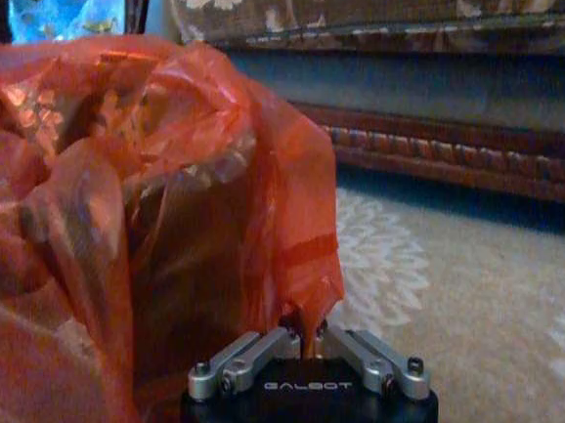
Identify the one closer to the camera: point <321, 35> or point <556, 52>.
Answer: point <556, 52>
Checking: how far is point <470, 87> from my camera right now?
Answer: 55.1 centimeters
I want to know how far point <509, 21> is from the camera.
Answer: 42.9 centimeters
How far is point <451, 179> from where the picture was taken?
Answer: 58.9 centimeters
